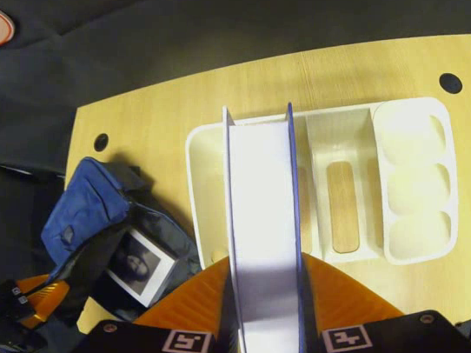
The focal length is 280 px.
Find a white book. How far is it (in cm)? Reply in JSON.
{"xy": [262, 177], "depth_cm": 13.1}
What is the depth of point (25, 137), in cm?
53.4
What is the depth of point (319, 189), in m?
0.464
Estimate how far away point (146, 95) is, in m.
0.666
